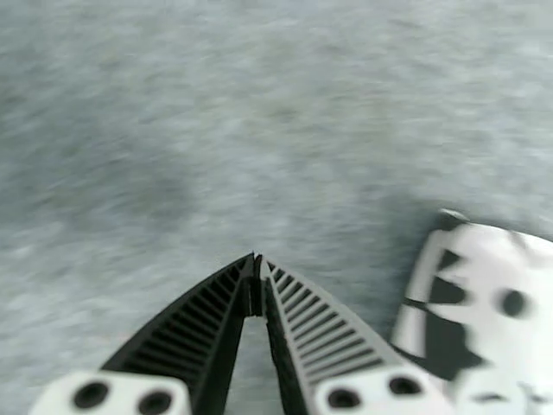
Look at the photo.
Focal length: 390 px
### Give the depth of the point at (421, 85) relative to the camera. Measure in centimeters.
15.9 cm

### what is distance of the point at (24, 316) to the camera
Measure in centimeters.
15.0 cm

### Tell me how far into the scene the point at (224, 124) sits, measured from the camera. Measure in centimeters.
15.5 cm

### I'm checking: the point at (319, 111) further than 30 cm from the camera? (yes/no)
no

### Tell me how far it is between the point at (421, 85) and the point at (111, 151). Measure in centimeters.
12.5 cm

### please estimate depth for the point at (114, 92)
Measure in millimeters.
149 mm

